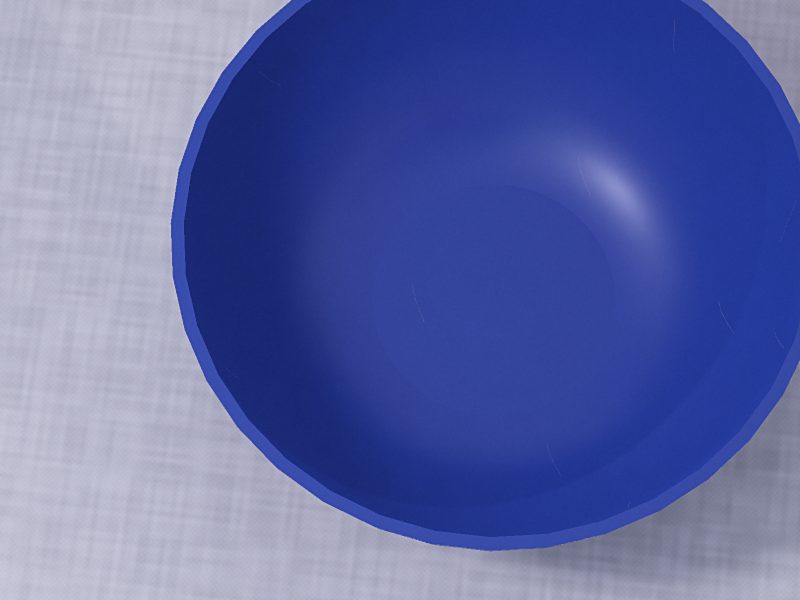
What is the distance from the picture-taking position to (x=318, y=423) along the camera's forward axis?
713mm

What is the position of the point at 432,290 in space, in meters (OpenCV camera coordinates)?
(0.008, -0.002, 0.738)

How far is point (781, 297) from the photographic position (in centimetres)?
70.1

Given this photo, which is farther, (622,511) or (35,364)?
(35,364)

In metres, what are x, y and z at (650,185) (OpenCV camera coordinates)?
(0.061, -0.028, 0.739)

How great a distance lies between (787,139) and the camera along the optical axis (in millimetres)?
698

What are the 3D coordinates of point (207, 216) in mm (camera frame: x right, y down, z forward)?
(-45, -19, 706)

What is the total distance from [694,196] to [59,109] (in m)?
0.160

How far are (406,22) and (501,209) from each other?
5.2cm

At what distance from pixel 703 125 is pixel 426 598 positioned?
131 millimetres

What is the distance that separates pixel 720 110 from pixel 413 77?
0.250 ft

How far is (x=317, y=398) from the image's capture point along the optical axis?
0.720 m

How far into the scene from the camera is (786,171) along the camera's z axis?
0.702 metres

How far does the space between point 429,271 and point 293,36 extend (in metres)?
0.069

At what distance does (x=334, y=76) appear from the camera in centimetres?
73.0

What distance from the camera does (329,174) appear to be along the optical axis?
2.422 ft

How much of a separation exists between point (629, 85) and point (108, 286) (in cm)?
13.7

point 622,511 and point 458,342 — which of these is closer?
point 622,511

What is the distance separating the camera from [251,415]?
2.255 feet

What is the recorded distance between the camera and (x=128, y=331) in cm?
74.0
